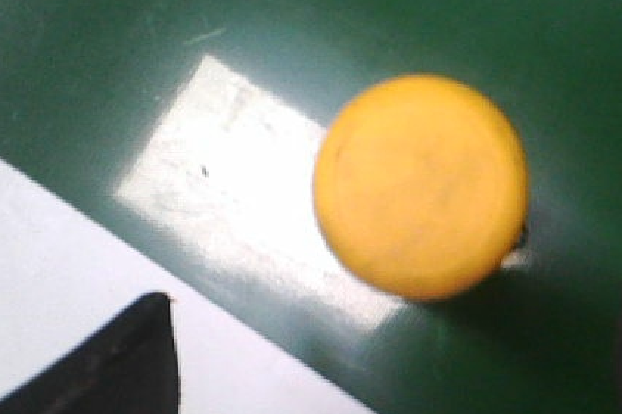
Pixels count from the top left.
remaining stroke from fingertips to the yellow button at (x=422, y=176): 0.9 cm
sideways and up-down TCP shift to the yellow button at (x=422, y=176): right by 0.2 cm, up by 2.5 cm
